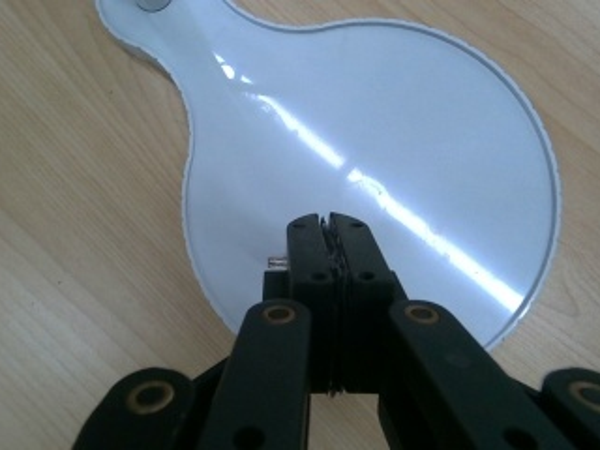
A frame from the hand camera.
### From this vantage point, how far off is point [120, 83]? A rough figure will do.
207 mm

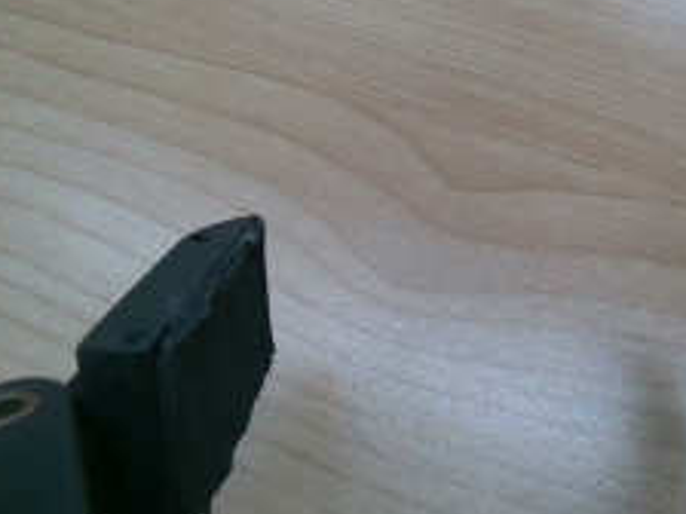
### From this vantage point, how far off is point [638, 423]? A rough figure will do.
111 mm

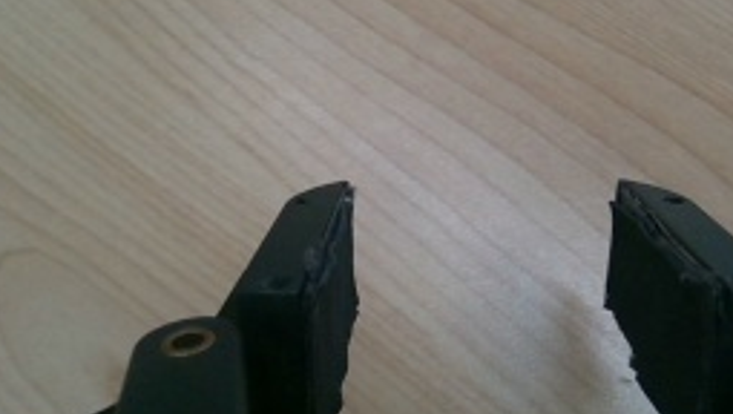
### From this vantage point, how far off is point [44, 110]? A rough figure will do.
170 mm

